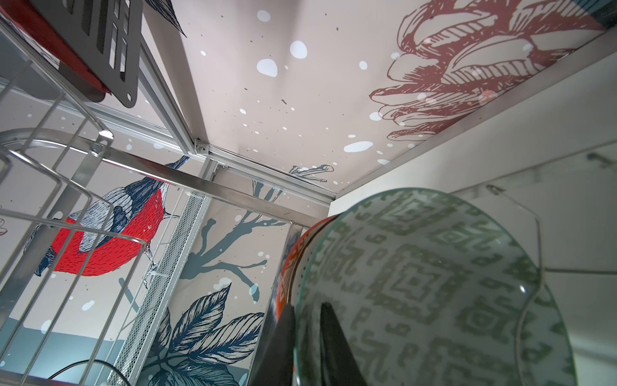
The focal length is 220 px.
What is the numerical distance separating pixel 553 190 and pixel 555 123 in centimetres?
4.9

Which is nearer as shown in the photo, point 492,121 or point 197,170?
point 492,121

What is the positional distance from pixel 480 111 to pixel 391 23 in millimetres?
140

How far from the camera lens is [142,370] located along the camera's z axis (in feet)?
1.617

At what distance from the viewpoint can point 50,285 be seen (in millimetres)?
485

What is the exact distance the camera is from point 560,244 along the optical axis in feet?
0.450

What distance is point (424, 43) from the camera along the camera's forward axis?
8.66 inches

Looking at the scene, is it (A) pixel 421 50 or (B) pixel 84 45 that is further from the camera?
(A) pixel 421 50

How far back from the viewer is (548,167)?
156mm

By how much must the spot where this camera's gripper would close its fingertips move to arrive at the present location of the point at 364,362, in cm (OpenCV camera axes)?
(3.1, 3.4, 2.0)

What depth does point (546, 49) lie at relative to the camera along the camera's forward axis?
187 mm

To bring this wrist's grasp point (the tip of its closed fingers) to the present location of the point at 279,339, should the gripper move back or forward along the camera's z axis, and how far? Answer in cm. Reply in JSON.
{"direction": "back", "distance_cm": 2.2}

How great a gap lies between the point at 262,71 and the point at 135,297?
1.849 ft

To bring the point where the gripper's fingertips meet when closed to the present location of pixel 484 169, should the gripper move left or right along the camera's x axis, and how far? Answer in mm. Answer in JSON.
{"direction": "right", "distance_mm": 166}

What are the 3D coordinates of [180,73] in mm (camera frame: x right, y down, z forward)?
(-222, -189, 375)

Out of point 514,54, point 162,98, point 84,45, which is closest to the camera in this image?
point 84,45

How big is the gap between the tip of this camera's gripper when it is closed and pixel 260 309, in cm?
55.7

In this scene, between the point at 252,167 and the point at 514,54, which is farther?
the point at 252,167

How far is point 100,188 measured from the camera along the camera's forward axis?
54.6cm

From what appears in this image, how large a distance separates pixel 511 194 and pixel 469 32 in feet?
0.465

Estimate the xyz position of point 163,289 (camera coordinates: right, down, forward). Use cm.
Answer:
(-32.9, 21.2, 49.3)

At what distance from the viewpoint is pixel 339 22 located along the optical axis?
0.751 ft

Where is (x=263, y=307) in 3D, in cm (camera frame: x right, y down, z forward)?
(-11.7, 29.5, 58.0)

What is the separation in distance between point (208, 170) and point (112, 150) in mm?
413

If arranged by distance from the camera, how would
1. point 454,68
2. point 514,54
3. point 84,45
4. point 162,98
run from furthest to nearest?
point 162,98 → point 454,68 → point 514,54 → point 84,45

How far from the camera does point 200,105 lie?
1.455 ft

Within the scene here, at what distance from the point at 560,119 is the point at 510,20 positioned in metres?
0.089
